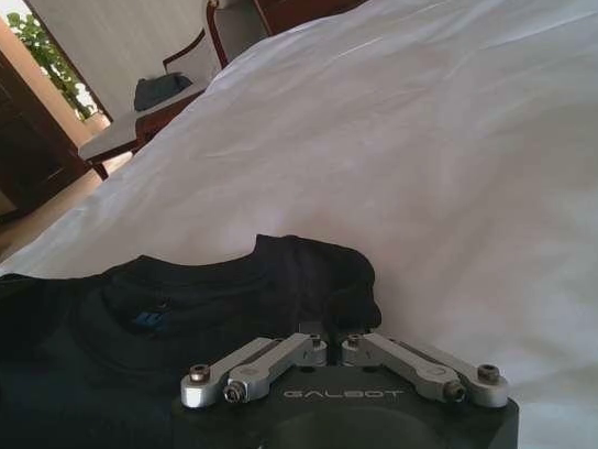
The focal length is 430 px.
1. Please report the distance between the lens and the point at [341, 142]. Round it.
41 cm
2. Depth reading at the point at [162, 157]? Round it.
68 cm
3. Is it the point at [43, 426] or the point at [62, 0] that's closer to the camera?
the point at [43, 426]
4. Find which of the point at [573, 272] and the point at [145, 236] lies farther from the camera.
the point at [145, 236]
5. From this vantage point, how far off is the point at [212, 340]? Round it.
26 cm
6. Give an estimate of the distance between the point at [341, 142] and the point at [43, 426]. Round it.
32 cm
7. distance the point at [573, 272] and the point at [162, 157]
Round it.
61 cm
